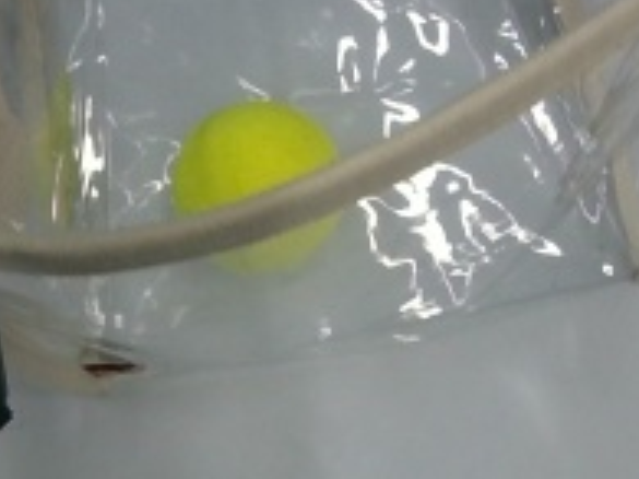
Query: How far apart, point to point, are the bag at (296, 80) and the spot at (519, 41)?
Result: About 10.4 centimetres
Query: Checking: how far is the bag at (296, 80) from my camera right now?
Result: About 32.6 centimetres
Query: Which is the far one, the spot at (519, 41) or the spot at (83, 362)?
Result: The spot at (519, 41)
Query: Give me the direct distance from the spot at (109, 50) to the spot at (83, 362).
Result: About 15.5 centimetres
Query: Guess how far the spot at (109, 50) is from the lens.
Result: About 32.7 centimetres
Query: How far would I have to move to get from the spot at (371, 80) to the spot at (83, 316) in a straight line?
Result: About 16.5 centimetres
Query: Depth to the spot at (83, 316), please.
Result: About 29.8 centimetres
